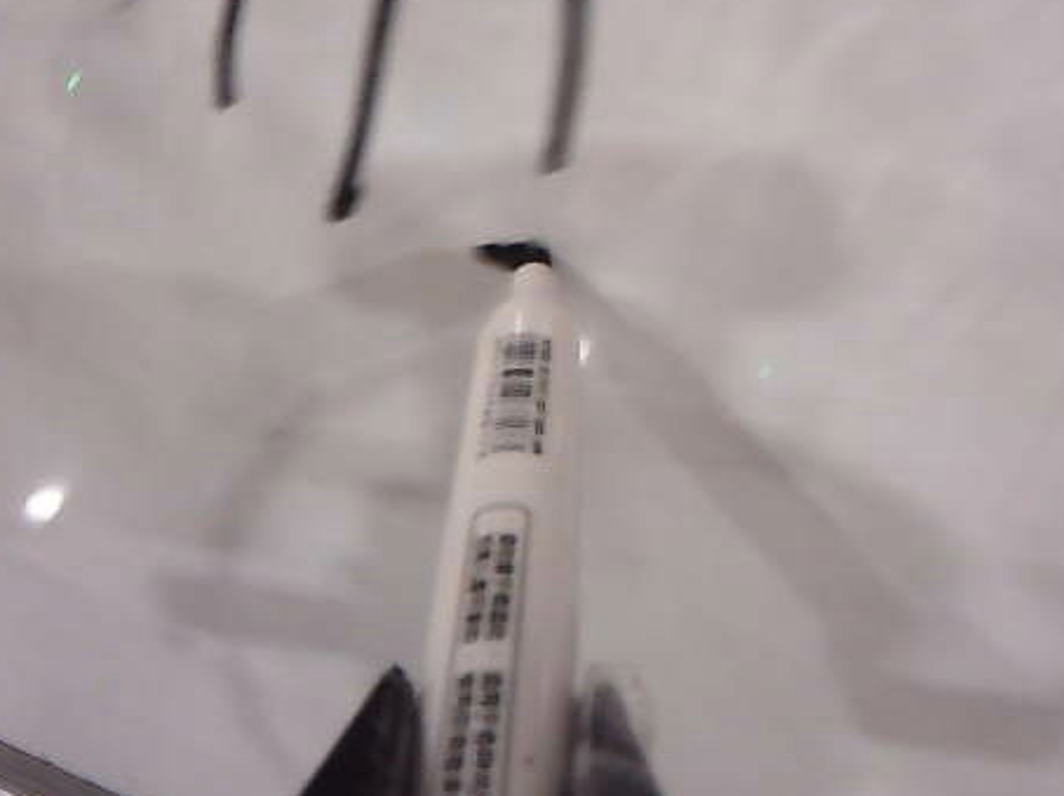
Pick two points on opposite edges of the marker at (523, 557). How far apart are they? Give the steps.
Real span ≈ 1.4 cm
Edge pixels: (440, 554), (573, 559)
Apparent span = √((573 - 440)² + (559 - 554)²) = 133 px
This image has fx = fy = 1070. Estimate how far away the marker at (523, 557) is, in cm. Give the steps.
Distance = focal length · real span / apparent span = 1070 · 1.4 / 133 = 11.3 cm
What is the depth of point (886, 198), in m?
0.159
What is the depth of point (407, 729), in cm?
9.1
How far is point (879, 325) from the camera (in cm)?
17.0
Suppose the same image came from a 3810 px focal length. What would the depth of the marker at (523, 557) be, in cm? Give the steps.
Distance = focal length · real span / apparent span = 3810 · 1.4 / 133 = 40.1 cm
